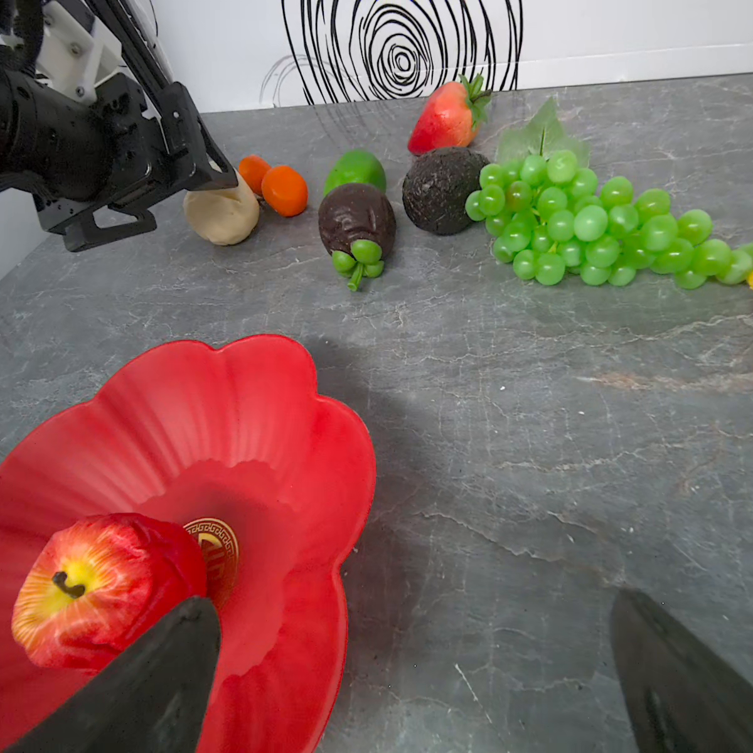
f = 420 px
Query: which way would the red apple have to go, left or right, to be in the middle of the frame horizontally?
(1) left (2) right
Result: 2
Query: To end up at the red apple, should the strawberry @ x=453, y=116 be nudged left or right?
(1) left (2) right
Result: 1
Query: Does sliding the strawberry @ x=453, y=116 across to the red apple bring it closer to the camera or take it farther from the camera?
(1) farther (2) closer
Result: 2
Query: vertically in the picture, does the red apple go down or up to reach the strawberry @ x=453, y=116?
(1) down (2) up
Result: 2
